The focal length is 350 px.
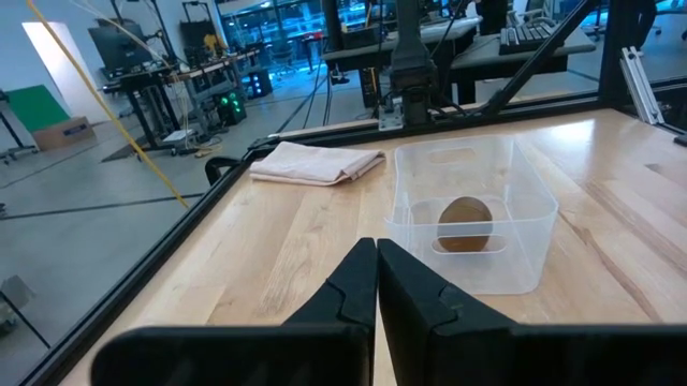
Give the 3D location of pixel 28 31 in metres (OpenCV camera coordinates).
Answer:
(-4.052, -2.106, 4.396)

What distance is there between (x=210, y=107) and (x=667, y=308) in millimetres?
4682

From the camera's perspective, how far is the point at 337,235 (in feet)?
1.457

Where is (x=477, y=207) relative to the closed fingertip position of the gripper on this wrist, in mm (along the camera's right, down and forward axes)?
(118, -8, 232)

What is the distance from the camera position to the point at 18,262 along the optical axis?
2.430 metres

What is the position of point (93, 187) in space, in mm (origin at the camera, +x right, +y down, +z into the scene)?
(-2661, -101, 3628)

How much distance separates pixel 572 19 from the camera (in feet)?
1.990

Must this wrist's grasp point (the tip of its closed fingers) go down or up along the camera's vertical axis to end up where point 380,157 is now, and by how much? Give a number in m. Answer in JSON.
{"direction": "up", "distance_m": 0.091}

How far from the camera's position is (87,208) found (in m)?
3.127

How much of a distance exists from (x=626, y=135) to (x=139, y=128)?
16.987ft

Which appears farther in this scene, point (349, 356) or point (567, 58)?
point (567, 58)

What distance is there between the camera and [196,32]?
4244 mm

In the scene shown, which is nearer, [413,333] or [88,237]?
[413,333]

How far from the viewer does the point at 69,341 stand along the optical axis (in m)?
0.333

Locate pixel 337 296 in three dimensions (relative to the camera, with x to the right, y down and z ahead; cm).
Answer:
(-0.2, 2.0, 6.8)

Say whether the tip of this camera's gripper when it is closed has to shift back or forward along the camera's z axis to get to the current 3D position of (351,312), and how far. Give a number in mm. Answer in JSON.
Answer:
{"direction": "back", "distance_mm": 48}

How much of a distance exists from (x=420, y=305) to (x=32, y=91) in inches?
246.42

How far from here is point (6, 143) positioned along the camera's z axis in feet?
15.296

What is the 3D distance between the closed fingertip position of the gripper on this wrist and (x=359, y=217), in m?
0.363

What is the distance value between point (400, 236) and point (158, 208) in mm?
2996

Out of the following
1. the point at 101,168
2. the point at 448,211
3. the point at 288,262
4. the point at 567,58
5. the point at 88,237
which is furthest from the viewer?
the point at 101,168

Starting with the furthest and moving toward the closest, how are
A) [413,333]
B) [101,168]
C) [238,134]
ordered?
[101,168] → [238,134] → [413,333]

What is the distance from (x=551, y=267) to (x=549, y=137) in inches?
13.70

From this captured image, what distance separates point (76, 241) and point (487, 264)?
312.4 cm

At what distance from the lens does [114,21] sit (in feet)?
11.261

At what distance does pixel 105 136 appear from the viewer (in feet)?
17.358

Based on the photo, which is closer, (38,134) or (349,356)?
(349,356)
